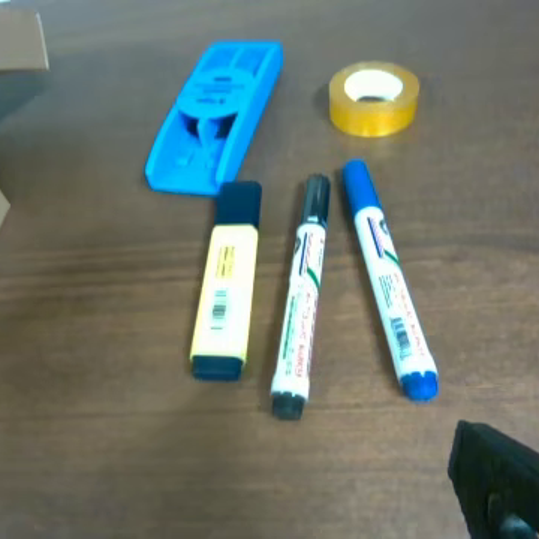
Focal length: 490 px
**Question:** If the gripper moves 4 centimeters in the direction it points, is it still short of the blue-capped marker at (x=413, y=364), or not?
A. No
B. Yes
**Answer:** B

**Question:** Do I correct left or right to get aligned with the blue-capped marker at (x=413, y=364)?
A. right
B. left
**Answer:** A

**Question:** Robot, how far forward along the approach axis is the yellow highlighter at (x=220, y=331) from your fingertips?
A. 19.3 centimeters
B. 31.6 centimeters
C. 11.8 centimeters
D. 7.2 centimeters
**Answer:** C

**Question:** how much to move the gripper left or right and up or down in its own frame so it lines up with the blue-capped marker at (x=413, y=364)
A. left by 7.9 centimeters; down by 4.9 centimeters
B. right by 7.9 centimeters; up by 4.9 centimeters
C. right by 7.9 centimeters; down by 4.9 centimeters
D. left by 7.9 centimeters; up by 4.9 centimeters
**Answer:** C

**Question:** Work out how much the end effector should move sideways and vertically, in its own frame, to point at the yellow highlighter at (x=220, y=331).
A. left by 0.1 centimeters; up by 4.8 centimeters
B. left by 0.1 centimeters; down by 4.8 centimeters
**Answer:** B

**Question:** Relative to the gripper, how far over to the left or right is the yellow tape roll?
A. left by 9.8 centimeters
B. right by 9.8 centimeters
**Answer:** B

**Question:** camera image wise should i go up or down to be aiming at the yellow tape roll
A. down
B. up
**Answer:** B

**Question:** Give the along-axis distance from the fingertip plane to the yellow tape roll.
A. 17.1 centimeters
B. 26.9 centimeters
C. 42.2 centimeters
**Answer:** B

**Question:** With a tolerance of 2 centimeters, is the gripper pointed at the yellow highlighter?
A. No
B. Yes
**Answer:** A

